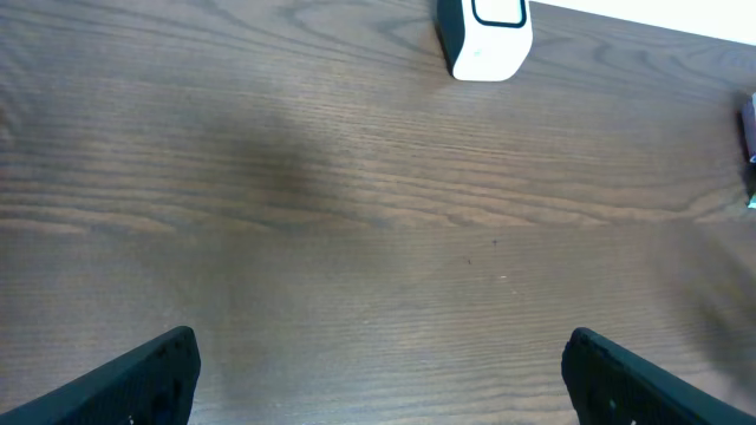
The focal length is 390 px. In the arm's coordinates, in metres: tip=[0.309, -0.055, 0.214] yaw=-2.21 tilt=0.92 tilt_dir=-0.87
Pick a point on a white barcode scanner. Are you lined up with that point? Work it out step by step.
White barcode scanner: at (484, 25)
Where the gripper would land if it went straight down: (291, 373)
Error right in the image ~ 0.157 m
Error up in the image ~ 0.341 m
Image right, in the arm's axes = (cos(yaw), sin(yaw)) = (cos(-2.21), sin(-2.21)) = (-0.597, -0.803)
Image up, in the arm's axes = (-sin(yaw), cos(yaw)) = (0.803, -0.597)
Move = error right * image right + error up * image up = 0.157 * (-0.597, -0.803) + 0.341 * (0.803, -0.597) = (0.180, -0.330) m
New position = tip + move = (0.309, -0.055) + (0.180, -0.330) = (0.489, -0.385) m
Length of the move = sqrt(0.180**2 + (-0.330)**2) = 0.376 m
Lined up (within 0.02 m)? 0.376 >= 0.02, so no
